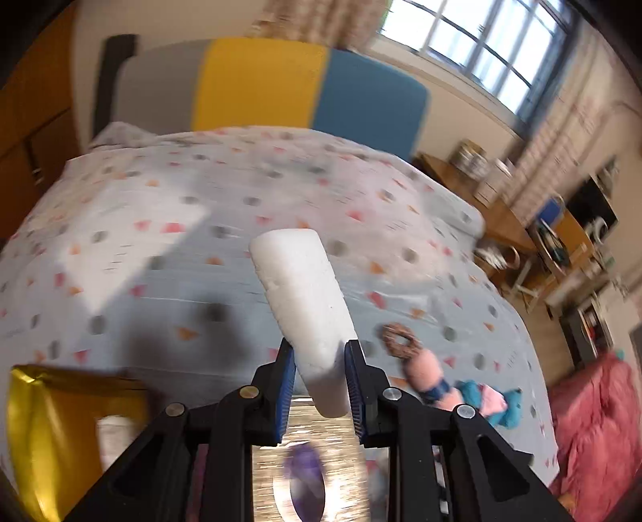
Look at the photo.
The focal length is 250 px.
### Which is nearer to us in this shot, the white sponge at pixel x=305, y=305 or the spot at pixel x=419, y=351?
white sponge at pixel x=305, y=305

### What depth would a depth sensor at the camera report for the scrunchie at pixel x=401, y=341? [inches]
15.0

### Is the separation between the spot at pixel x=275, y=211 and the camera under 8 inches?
no

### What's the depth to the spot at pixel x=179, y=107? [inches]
21.8

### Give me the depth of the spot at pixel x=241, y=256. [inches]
16.0

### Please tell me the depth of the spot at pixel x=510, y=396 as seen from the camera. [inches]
12.0

